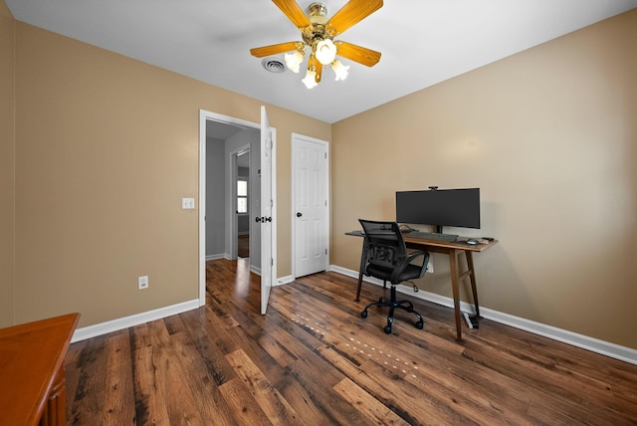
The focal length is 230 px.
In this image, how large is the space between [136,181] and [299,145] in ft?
6.74

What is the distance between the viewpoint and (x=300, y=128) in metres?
3.49

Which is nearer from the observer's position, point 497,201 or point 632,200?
point 632,200

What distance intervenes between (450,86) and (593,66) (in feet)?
3.41

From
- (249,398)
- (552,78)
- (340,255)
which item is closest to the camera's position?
(249,398)

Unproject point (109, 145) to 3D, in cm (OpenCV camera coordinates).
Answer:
(-186, -60, 205)

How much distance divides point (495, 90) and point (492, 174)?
817 mm

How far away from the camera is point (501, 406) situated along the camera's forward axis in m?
1.31

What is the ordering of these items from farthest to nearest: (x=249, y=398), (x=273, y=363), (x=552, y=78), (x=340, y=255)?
1. (x=340, y=255)
2. (x=552, y=78)
3. (x=273, y=363)
4. (x=249, y=398)

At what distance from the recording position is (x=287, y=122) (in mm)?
3338

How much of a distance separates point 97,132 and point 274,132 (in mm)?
1803

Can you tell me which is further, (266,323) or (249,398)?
(266,323)

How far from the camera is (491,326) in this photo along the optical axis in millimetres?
2145

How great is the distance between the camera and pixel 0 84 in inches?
60.1

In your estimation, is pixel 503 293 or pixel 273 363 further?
pixel 503 293

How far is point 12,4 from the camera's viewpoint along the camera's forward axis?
158cm

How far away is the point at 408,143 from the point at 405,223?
1.01 m

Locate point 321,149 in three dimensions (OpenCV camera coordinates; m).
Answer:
(0.06, -1.04, 3.79)

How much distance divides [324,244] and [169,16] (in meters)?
3.15

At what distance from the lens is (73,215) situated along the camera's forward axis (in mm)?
1909

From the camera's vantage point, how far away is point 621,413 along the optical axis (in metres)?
1.28

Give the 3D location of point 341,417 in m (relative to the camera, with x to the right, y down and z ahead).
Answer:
(0.13, 1.10, 1.24)

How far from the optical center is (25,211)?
174 cm
